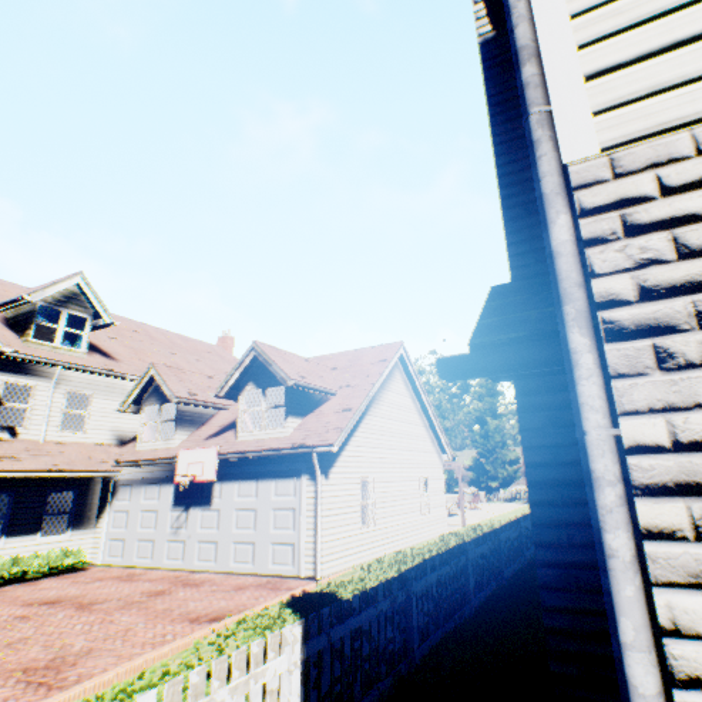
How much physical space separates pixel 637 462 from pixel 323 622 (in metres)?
4.36

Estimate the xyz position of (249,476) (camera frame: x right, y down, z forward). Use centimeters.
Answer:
(-311, 390, 1494)

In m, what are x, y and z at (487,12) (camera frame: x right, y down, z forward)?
(1.37, -3.38, 4.25)

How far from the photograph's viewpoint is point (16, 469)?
1499cm

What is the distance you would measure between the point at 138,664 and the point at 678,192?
9.44 m

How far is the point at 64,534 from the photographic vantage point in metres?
17.1

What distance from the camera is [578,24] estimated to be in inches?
67.6

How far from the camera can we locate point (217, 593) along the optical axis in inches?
482

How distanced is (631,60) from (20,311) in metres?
20.9

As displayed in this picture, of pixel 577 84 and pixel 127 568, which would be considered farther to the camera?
pixel 127 568

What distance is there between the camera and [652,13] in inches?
61.7

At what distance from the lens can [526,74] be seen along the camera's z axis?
1.84 metres

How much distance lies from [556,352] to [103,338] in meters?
22.7

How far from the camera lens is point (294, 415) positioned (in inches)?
595

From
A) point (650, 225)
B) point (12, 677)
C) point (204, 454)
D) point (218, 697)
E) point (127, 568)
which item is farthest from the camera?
point (127, 568)

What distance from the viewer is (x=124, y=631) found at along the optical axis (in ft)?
31.6

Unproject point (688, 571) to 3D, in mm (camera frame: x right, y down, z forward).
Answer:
(921, 599, 1205)

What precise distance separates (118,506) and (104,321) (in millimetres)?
7124

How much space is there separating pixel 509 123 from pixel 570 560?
3.71 m

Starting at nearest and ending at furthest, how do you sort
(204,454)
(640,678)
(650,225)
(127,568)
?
(640,678), (650,225), (204,454), (127,568)

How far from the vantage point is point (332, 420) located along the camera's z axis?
14.6m

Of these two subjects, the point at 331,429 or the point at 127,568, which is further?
the point at 127,568

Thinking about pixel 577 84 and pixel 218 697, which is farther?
pixel 218 697
